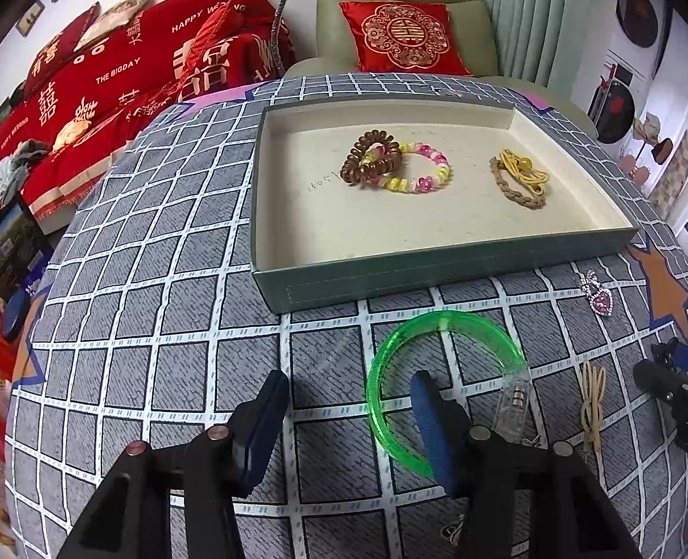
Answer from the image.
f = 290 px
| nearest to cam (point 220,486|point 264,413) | point 220,486 |
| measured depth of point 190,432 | 10.8 cm |
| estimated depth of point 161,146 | 28.0 cm |
